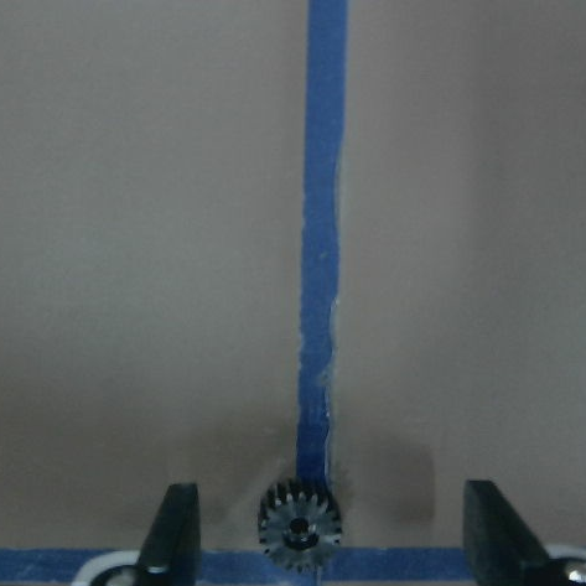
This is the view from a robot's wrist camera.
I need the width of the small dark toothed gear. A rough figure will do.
2cm
